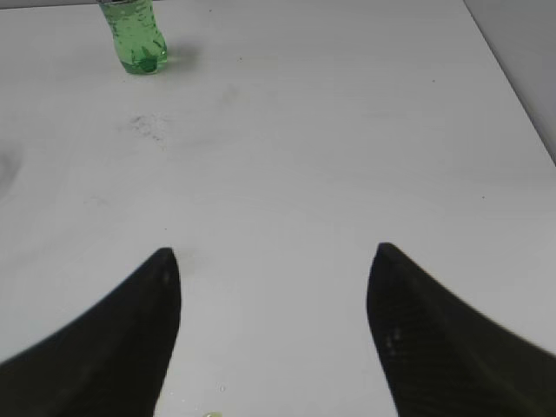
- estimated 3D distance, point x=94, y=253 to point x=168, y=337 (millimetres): 308
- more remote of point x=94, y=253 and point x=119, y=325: point x=94, y=253
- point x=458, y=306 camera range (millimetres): 89
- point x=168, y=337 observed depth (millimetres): 108
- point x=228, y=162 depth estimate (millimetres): 443
